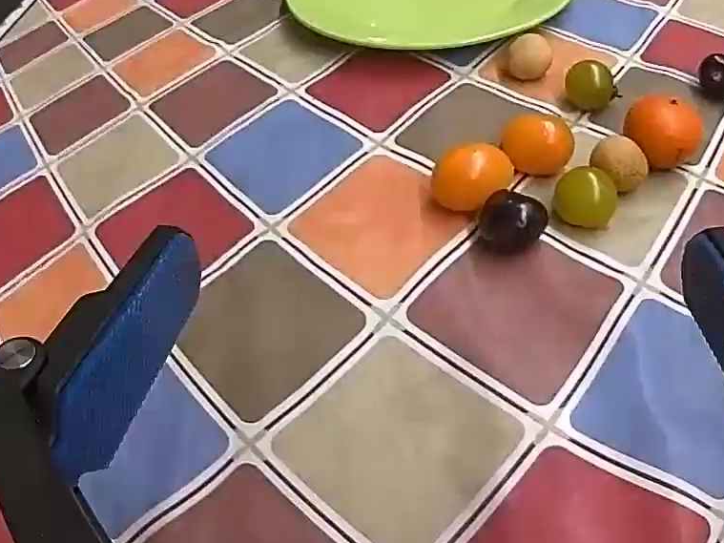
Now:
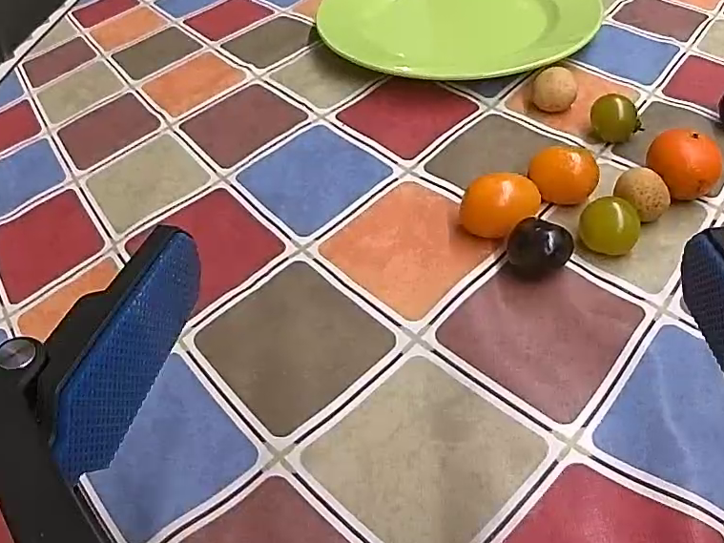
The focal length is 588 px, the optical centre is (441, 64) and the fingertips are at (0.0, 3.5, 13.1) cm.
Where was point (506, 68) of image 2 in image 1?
[479, 36]
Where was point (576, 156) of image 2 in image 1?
[551, 124]
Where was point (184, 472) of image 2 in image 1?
[155, 461]
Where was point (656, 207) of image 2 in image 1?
[634, 176]
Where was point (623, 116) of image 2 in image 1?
[599, 83]
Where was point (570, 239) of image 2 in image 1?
[545, 211]
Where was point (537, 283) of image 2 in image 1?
[511, 258]
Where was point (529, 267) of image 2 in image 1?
[502, 241]
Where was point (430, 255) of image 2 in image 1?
[401, 230]
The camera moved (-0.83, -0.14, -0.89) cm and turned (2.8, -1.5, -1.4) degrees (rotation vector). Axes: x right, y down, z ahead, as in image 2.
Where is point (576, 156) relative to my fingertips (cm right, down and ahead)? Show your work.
Same point in image 1: (551, 124)
Lens distortion: too large to triangulate
Estimated depth: about 28.0 cm
Right of the camera: about 6.6 cm
Down from the camera: about 4.5 cm
Offset = (right, down, depth) - fingertips = (6.6, 4.5, 28.0) - (0.0, 3.5, 13.1) = (6.6, 1.0, 14.9) cm
Between the fingers? no
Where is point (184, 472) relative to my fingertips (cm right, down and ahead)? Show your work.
Same point in image 1: (155, 461)
Lens distortion: too large to triangulate
Estimated depth: about 16.4 cm
Right of the camera: about -9.6 cm
Down from the camera: about 15.2 cm
Offset = (right, down, depth) - fingertips = (-9.6, 15.2, 16.4) - (0.0, 3.5, 13.1) = (-9.6, 11.7, 3.3) cm
Between the fingers? no
